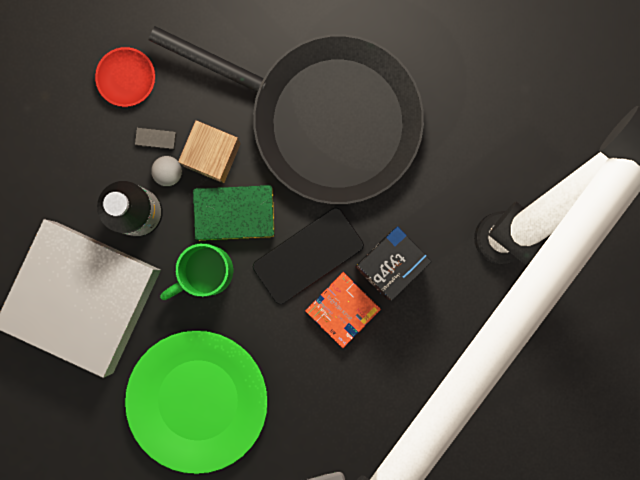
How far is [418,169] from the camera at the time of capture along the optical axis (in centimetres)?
152.7

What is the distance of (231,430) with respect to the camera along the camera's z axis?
150.6 cm

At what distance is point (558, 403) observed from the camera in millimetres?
1514

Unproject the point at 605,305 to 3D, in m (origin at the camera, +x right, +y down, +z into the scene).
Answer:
(0.410, 0.094, 1.520)

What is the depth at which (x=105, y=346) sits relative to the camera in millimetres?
1447

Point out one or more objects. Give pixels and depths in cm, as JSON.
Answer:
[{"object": "bottle", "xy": [129, 209], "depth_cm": 137.2}]

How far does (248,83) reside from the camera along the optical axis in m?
1.486

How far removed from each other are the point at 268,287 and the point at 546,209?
0.459m

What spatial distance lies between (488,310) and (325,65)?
0.424 meters

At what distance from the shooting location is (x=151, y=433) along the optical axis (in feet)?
4.918

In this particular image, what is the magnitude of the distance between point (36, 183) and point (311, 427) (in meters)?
0.529

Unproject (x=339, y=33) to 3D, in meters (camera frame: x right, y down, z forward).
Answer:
(0.028, -0.300, 1.535)

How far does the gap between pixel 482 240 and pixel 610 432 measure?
1.092ft

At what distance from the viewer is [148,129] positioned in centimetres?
151.6

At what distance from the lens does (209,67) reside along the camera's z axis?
1.479 metres
